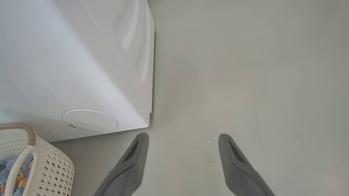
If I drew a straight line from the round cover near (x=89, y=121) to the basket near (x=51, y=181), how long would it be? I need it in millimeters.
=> 130 millimetres
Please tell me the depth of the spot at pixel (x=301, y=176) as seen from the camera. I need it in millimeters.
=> 282 millimetres
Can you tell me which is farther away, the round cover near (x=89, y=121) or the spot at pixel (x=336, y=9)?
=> The spot at pixel (x=336, y=9)
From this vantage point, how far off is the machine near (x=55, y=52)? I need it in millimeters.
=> 218 millimetres
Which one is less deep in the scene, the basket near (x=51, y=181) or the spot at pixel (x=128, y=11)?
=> The basket near (x=51, y=181)
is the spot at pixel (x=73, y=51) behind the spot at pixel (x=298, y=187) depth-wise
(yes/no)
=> No
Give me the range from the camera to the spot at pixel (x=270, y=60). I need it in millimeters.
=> 435 millimetres
